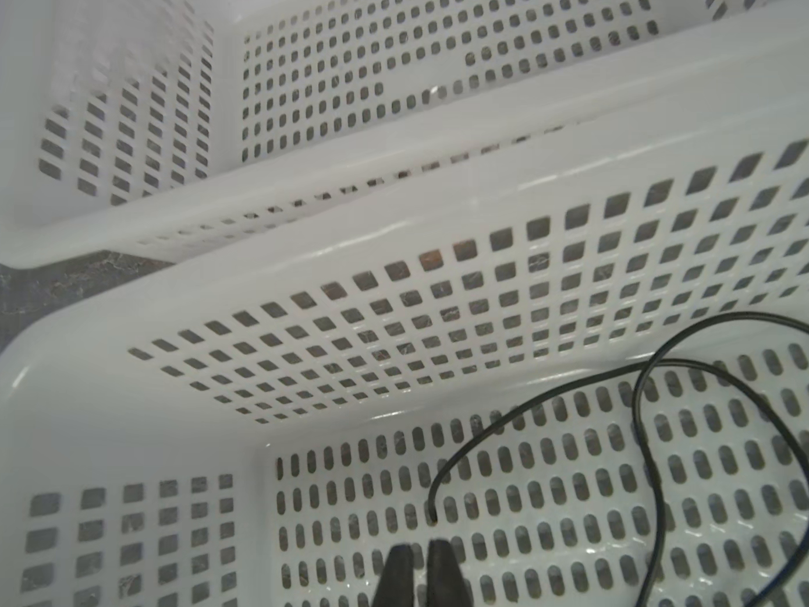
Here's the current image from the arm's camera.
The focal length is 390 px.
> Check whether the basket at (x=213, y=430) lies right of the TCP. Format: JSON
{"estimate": false}
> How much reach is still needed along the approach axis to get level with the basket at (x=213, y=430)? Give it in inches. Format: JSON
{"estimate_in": 3}
